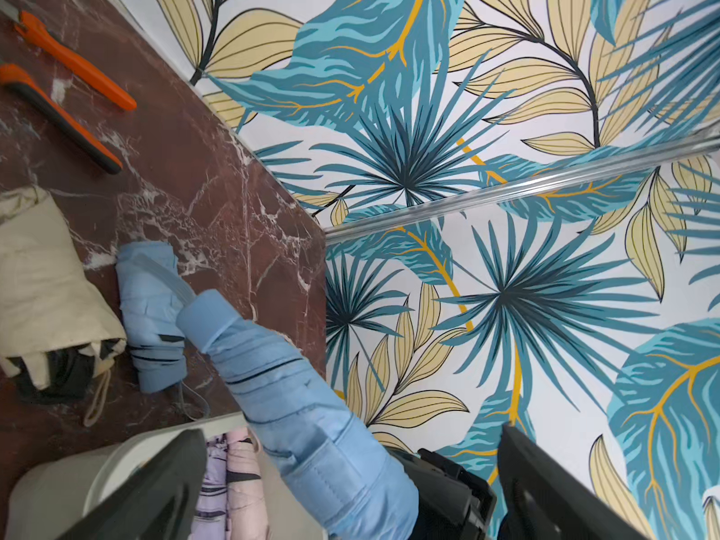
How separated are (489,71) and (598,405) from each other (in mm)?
634

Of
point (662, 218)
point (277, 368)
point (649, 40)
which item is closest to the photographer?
point (277, 368)

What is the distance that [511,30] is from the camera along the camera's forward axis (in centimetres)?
48.8

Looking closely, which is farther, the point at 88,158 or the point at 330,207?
the point at 330,207

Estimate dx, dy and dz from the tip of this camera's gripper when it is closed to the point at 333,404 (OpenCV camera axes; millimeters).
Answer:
(-11, 15, 62)

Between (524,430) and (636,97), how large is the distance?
2.188 feet

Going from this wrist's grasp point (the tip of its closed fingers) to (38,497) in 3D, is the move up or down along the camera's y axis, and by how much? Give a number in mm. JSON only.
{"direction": "down", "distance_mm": 101}

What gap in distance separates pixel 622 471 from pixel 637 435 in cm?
6.9

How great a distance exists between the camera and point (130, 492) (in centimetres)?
6.6

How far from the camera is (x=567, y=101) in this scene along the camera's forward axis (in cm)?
61.3

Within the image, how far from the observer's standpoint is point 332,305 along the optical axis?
905 millimetres

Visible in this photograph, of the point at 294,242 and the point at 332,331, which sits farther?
the point at 332,331

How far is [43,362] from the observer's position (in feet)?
0.720

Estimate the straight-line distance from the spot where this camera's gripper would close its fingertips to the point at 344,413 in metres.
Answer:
0.065

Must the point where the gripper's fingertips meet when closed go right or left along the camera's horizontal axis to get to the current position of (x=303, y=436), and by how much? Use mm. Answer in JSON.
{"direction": "left", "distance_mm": 24}

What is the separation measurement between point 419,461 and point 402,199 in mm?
705

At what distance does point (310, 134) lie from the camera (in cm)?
63.1

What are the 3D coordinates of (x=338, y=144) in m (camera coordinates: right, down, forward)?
(-0.049, -0.258, 0.662)

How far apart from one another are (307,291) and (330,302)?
16.9cm

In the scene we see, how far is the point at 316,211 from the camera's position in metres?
0.875

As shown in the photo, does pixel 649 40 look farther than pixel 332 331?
No

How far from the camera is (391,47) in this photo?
0.493 m

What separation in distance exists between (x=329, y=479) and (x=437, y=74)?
596 millimetres

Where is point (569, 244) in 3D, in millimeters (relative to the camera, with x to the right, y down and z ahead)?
(497, -58, 742)

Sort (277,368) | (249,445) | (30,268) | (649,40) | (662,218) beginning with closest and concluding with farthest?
(277,368) → (30,268) → (249,445) → (649,40) → (662,218)

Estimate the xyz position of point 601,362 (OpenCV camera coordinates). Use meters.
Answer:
(0.492, 0.177, 0.639)

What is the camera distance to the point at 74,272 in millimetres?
247
